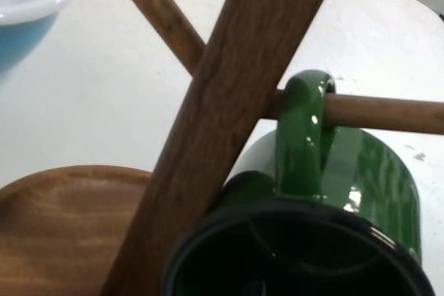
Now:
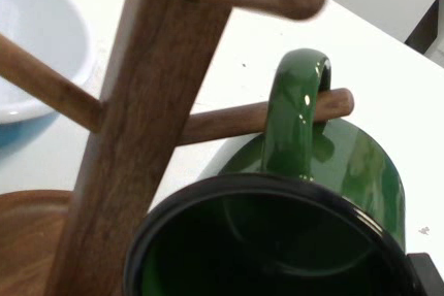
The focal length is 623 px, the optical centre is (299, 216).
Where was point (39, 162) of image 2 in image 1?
[34, 89]
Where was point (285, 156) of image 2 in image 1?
moved
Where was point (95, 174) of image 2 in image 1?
moved
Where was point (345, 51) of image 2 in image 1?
out of view
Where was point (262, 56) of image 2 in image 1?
out of view
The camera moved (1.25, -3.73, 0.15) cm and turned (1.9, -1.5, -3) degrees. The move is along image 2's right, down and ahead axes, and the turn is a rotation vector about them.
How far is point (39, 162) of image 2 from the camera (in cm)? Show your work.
Same point in image 1: (34, 89)
Lens distortion: small
Corrected for the turn = (34, 89) rotated by (-1.9, 1.5, 3) degrees = (61, 99)
Shift in y = 99 - 162 = -63 px
Pixels from centre = 99 - 216 = -117 px
Depth = (focal length * move down - pixels from centre * move ahead) / shift = (623 * (-3.73) - (-117) * 0.15) / (-63) = (-2323.79 - (-17.55)) / (-63) = -2306.24 / (-63) = 36.6 cm
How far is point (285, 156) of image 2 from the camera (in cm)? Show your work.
Same point in image 1: it moved, so can't triangulate
Depth by eye ≈ 16.7 cm
